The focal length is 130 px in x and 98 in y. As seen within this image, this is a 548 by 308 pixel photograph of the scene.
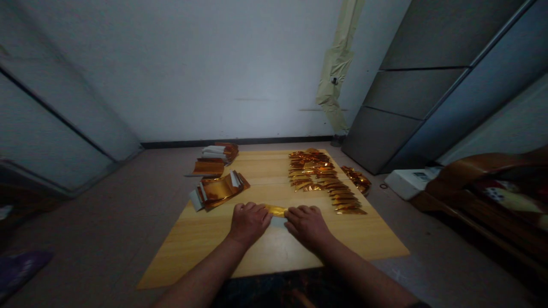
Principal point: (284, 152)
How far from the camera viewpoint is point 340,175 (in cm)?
57.6

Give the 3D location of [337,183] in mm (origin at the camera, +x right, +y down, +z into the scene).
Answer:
(209, 162, 533)

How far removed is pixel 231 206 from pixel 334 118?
1.725 meters

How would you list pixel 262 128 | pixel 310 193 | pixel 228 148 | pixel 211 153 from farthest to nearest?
pixel 262 128 > pixel 228 148 > pixel 211 153 > pixel 310 193

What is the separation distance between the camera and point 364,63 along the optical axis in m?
1.280

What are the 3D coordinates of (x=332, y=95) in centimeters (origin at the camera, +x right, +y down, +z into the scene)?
(52.3, -81.5, 146.0)

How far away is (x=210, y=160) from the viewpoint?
0.613m

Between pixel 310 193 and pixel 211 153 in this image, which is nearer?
pixel 310 193

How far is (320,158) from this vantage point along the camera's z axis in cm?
67.3

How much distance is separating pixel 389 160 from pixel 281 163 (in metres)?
1.040

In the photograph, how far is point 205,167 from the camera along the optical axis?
23.74 inches

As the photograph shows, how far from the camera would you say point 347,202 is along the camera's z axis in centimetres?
45.1

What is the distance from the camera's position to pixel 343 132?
1.869 metres

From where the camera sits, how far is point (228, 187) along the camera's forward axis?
1.553 feet

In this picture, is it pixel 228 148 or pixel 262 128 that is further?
pixel 262 128

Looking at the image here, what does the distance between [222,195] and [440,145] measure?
1.658 metres

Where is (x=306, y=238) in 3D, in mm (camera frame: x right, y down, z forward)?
(54, 278, 326)

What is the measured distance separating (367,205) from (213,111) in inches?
66.80

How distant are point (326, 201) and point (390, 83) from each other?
1.298 m

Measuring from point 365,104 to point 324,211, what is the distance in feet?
4.185

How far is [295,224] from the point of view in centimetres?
35.2

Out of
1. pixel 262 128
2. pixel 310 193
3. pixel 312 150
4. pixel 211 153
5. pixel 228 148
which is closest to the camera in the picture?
pixel 310 193
